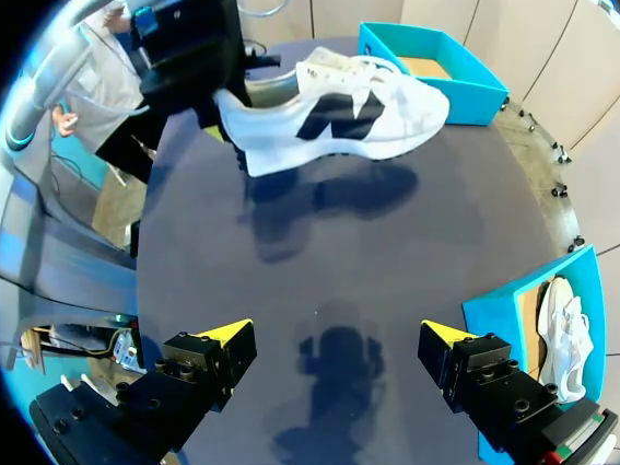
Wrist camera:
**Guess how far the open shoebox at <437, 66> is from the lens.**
The depth is 21.8 inches.

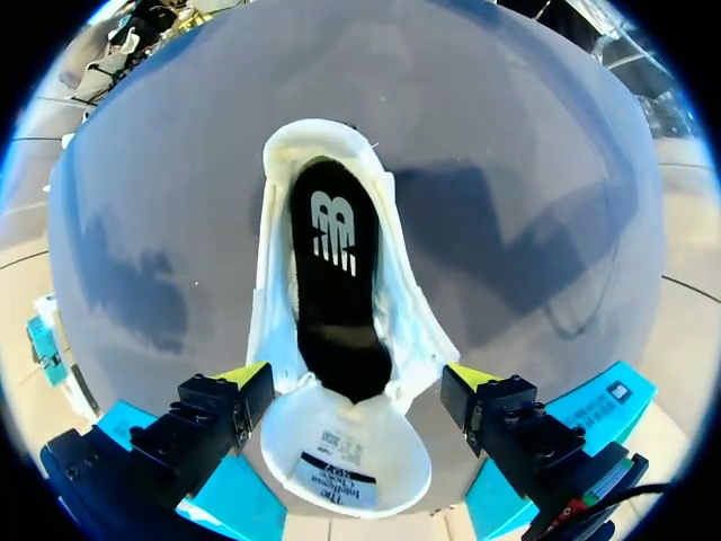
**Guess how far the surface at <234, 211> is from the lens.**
The depth is 7.7 inches.

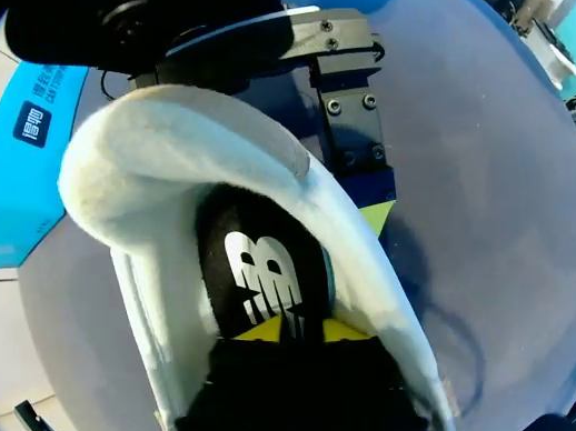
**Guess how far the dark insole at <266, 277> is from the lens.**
The depth is 4.1 inches.

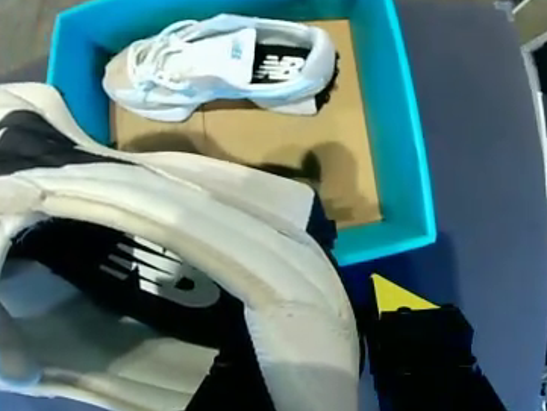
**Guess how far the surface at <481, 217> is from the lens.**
The depth is 15.9 inches.

